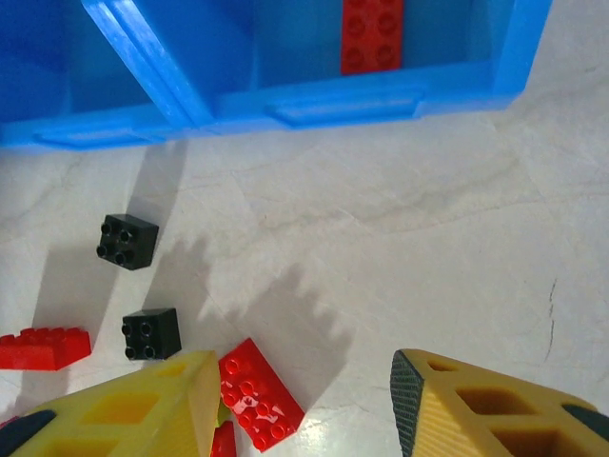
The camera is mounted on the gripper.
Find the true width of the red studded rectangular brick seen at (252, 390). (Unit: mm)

35

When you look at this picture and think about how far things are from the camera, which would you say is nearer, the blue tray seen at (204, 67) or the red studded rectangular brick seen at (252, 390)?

blue tray

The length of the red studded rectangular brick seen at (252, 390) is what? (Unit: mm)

62

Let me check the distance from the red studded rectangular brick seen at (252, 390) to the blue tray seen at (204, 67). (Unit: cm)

18.8

